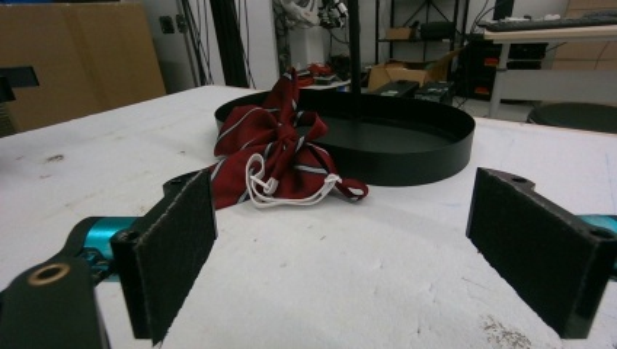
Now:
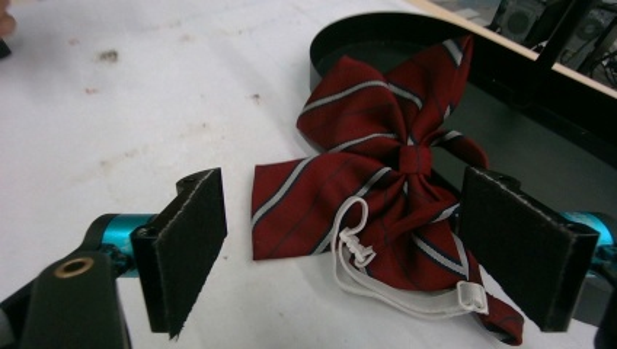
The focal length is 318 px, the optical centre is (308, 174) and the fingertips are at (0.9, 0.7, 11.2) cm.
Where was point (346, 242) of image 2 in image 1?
[254, 179]
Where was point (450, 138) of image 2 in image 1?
[300, 116]
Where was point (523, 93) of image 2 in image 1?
[355, 112]
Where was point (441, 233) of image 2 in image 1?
[307, 156]
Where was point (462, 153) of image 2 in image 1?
[309, 122]
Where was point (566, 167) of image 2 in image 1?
[390, 136]
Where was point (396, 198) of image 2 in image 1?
[280, 153]
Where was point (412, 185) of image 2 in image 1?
[286, 142]
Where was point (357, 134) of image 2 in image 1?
[250, 137]
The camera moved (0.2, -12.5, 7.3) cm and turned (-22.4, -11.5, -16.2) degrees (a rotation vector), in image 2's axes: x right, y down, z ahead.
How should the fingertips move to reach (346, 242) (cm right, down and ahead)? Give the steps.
In image 1: (254, 179)
Lens distortion: small
Corrected for the turn = (254, 179) rotated by (22.4, 11.5, 16.2) degrees = (336, 43)
Shift in y = 43 - 242 = -199 px
Pixels from centre = 43 - 174 = -131 px
Depth = (focal length * move down - pixels from centre * move ahead) / shift = (318 * (-12.5) - (-131) * 7.3) / (-199) = (-3975 - (-956.3)) / (-199) = -3018.7 / (-199) = 15.2 cm
Right of the camera = (x - centre x) * depth / focal length = (346 - 308) * 15.2 / 318 = 1.8 cm
Down from the camera = (y - centre y) * depth / focal length = (242 - 174) * 15.2 / 318 = 3.3 cm
Offset = (right, down, depth) - fingertips = (1.8, 3.3, 15.2) - (0.9, 0.7, 11.2) = (0.9, 2.6, 4.0) cm
Between the fingers? no
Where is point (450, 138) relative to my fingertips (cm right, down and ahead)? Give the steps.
In image 1: (300, 116)
Lens distortion: small
Corrected for the turn = (300, 116) rotated by (22.4, 11.5, 16.2) degrees = (409, -22)
Shift in y = -22 - 138 = -160 px
Pixels from centre = -22 - 174 = -196 px
Depth = (focal length * move down - pixels from centre * move ahead) / shift = (318 * (-12.5) - (-196) * 7.3) / (-160) = (-3975 - (-1430.8)) / (-160) = -2544.2 / (-160) = 15.9 cm
Right of the camera = (x - centre x) * depth / focal length = (450 - 308) * 15.9 / 318 = 7.1 cm
Down from the camera = (y - centre y) * depth / focal length = (138 - 174) * 15.9 / 318 = -1.8 cm
Offset = (right, down, depth) - fingertips = (7.1, -1.8, 15.9) - (0.9, 0.7, 11.2) = (6.2, -2.5, 4.7) cm
Between the fingers? no
